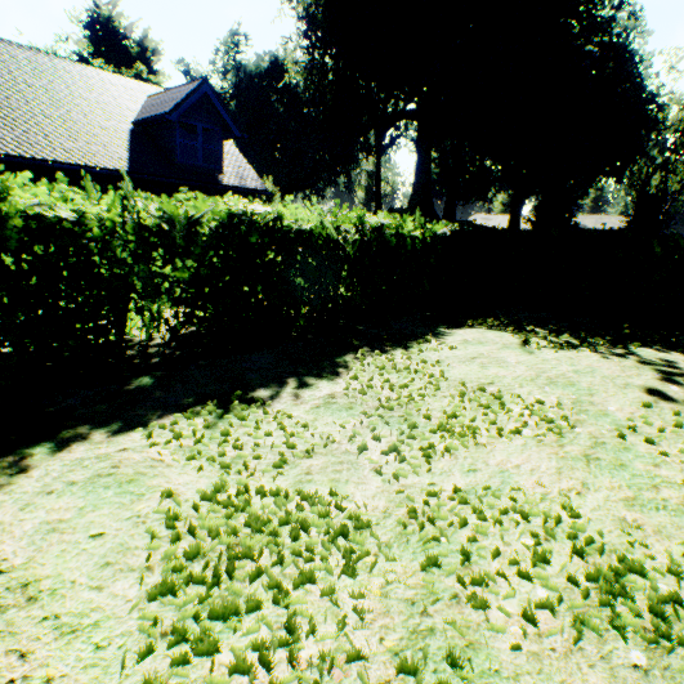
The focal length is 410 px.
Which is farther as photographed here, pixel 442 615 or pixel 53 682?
pixel 442 615

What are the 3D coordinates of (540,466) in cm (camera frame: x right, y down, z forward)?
(185, 117, 382)

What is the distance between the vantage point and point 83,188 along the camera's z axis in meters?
13.2

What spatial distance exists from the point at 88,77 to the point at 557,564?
21211 millimetres

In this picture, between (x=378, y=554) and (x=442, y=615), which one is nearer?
(x=442, y=615)

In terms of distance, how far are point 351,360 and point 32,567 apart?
4720 millimetres

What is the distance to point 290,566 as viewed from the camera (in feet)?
8.36

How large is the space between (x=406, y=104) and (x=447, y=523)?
47.3m

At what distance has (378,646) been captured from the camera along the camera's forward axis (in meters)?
2.04

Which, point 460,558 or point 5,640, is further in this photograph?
point 460,558

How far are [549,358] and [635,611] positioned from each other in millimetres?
5359

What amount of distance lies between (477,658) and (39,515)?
9.24 ft

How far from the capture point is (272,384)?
17.7 ft

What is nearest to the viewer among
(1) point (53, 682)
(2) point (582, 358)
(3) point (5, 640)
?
(1) point (53, 682)

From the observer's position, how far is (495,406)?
200 inches

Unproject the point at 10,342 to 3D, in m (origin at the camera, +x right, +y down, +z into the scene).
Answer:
(-3.40, 0.01, 4.23)

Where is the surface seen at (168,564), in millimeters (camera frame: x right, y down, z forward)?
(-972, 1252, 2282)

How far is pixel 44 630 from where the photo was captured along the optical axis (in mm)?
1972

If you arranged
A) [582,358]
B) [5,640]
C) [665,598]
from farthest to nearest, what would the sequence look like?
[582,358], [665,598], [5,640]

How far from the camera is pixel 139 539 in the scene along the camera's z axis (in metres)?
2.59

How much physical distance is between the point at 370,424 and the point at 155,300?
11.1ft

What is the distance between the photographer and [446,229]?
11446 mm

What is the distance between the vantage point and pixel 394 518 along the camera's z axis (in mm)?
3218
